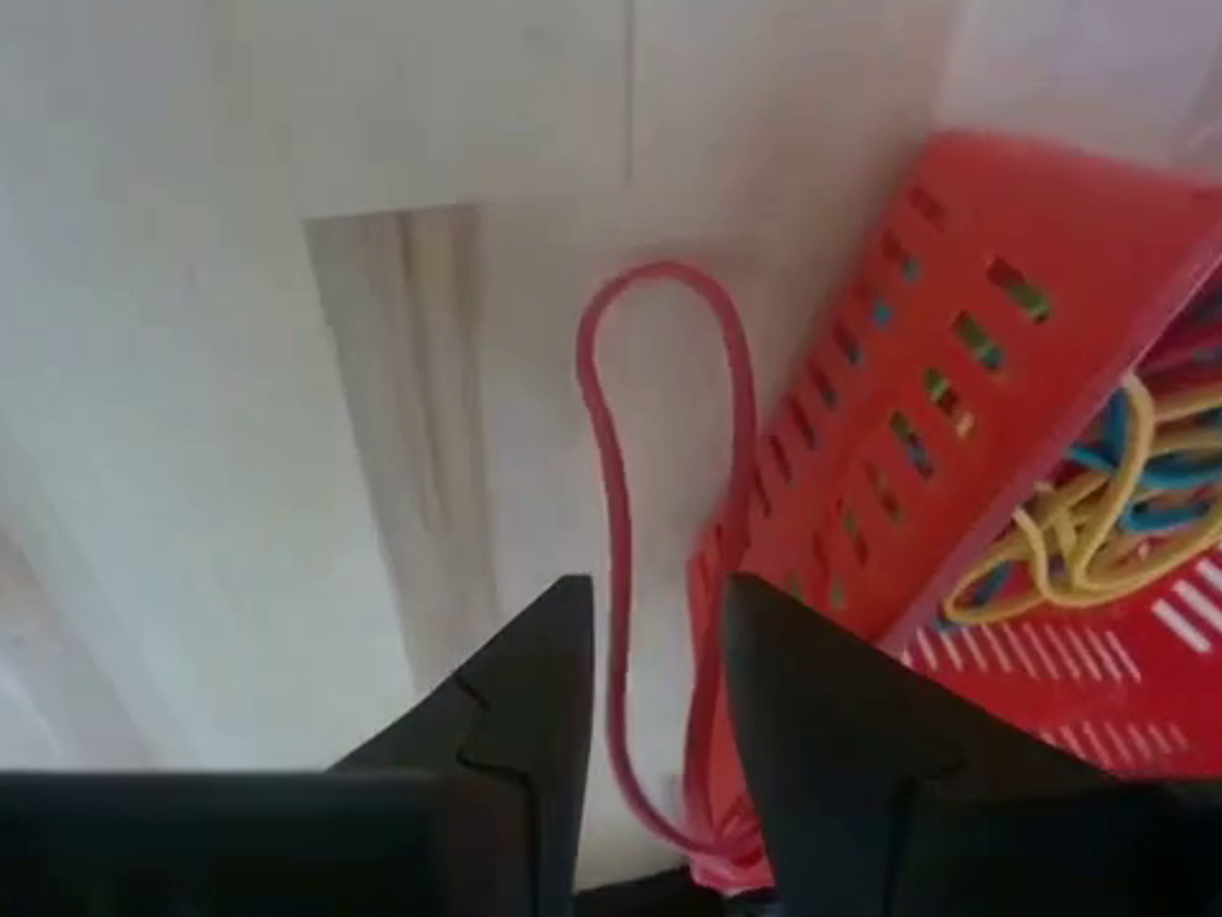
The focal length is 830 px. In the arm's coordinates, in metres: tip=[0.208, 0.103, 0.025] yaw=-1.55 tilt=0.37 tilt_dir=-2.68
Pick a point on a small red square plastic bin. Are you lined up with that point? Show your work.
Small red square plastic bin: pixel (1220, 676)
Spot straight below the gripper: (607, 432)
Gap right in the image ≈ 0.123 m
Gap up in the image ≈ -0.055 m
Image right, in the arm's axes = (cos(yaw), sin(yaw)) = (cos(-1.55), sin(-1.55)) = (0.021, -1.000)
Image up, in the arm's axes = (-sin(yaw), cos(yaw)) = (1.000, 0.021)
Move = gap right * image right + gap up * image up = 0.123 * (0.021, -1.000) + (-0.055) * (1.000, 0.021) = (-0.052, -0.124) m
Target = tip + move = (0.208, 0.103) + (-0.052, -0.124) = (0.156, -0.021) m
Distance to move = sqrt((-0.052)^2 + (-0.124)^2) = 0.134 m
Lined up (within 0.02 m)? 0.134 >= 0.02, so no
